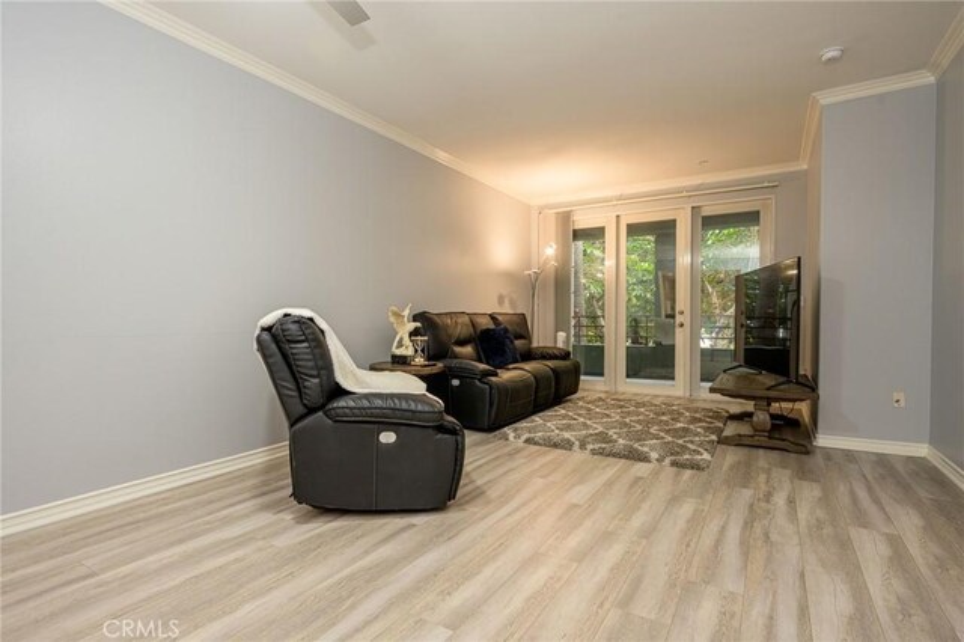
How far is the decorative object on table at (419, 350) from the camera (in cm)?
376.6
